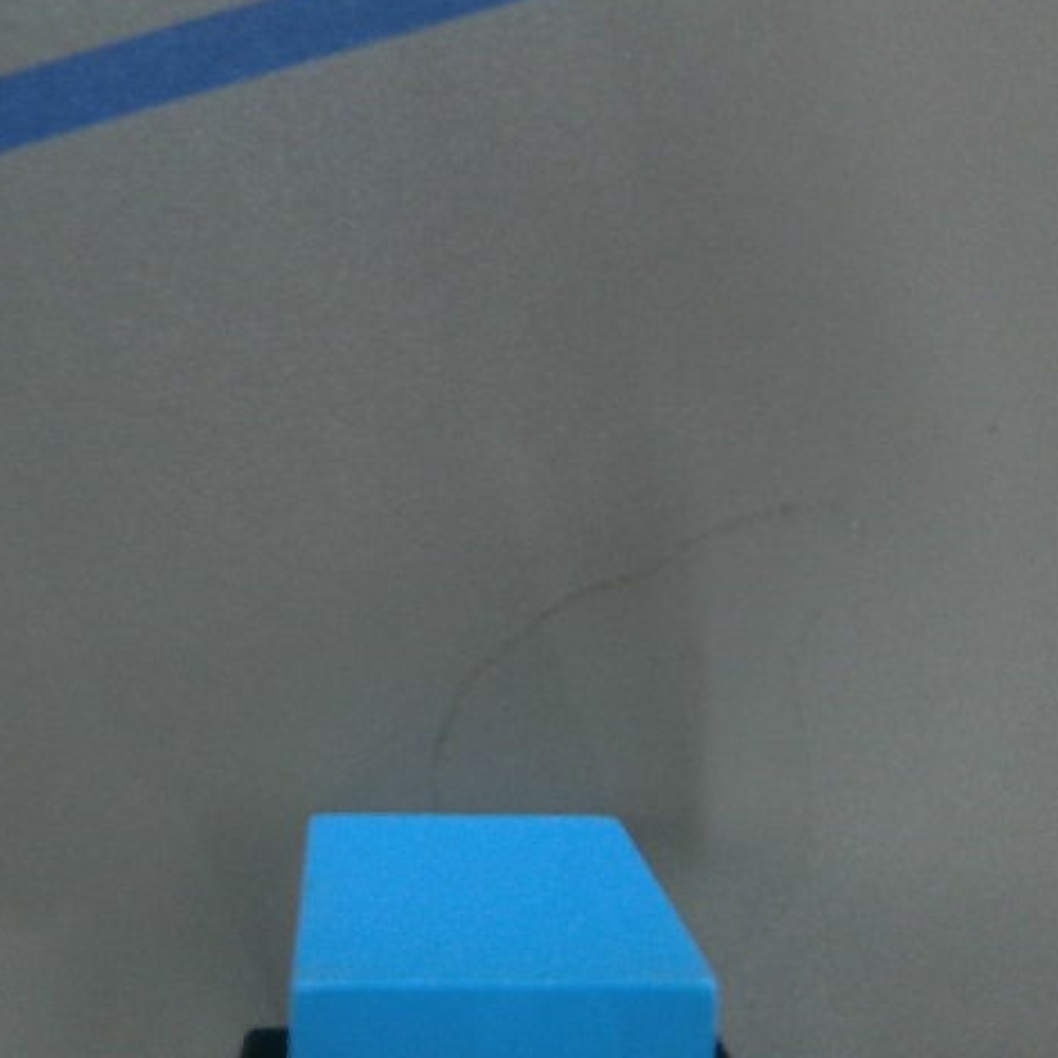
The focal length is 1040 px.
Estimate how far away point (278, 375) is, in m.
0.160
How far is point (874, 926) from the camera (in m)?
0.177
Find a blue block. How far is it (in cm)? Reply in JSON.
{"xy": [456, 935], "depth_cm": 12.5}
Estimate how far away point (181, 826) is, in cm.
16.9
